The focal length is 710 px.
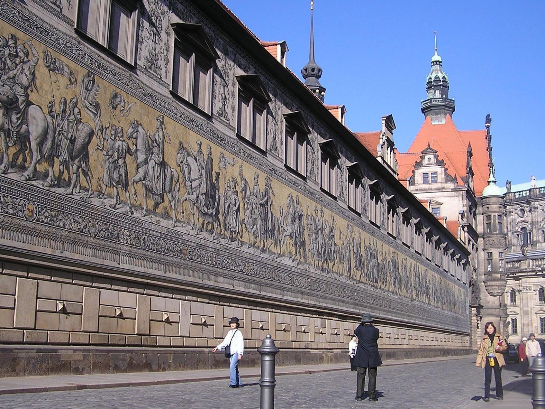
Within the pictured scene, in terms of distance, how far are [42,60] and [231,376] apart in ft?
21.4

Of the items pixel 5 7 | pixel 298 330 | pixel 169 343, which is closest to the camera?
pixel 5 7

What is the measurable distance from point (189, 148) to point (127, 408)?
9.53 meters

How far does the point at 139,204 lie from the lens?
14.9 meters

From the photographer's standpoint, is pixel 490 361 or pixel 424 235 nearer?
pixel 490 361

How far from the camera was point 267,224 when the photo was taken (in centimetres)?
2156

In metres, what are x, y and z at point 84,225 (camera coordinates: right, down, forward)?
(-3.49, 0.38, 13.19)

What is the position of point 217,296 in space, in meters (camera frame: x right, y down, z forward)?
(-1.38, 2.34, 18.02)

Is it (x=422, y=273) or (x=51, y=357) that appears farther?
(x=422, y=273)

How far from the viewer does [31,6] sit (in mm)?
12459

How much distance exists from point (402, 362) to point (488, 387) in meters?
20.9

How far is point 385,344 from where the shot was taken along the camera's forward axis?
35.7 m

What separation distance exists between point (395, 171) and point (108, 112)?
105 feet

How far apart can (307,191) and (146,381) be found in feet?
46.6

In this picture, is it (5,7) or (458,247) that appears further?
(458,247)

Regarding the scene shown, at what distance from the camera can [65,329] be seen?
41.3ft

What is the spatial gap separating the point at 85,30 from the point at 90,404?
8.16 m

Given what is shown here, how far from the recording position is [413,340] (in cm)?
4224

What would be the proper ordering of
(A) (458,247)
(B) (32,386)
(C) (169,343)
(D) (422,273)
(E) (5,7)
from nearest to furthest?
(B) (32,386) < (E) (5,7) < (C) (169,343) < (D) (422,273) < (A) (458,247)

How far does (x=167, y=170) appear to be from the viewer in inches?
635

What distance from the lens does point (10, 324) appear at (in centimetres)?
1138

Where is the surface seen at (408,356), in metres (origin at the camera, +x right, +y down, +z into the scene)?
(7.67, 8.55, 40.02)

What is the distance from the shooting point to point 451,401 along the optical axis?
502 inches
